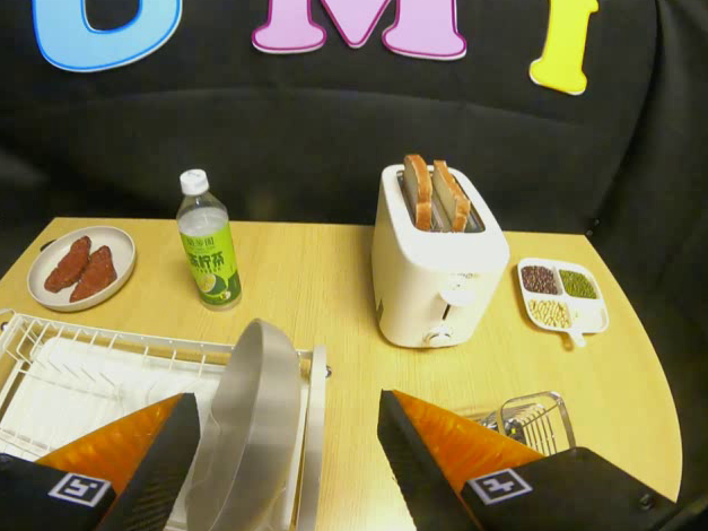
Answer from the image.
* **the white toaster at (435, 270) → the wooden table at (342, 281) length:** 8.4 inches.
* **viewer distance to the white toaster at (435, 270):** 13.8 inches.
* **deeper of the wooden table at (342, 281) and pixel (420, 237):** The wooden table at (342, 281).
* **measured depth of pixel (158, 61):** 17.0 inches.
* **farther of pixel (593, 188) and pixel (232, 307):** Pixel (593, 188).
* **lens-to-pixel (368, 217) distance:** 28.9 inches.
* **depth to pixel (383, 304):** 17.4 inches.
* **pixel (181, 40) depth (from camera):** 16.4 inches.
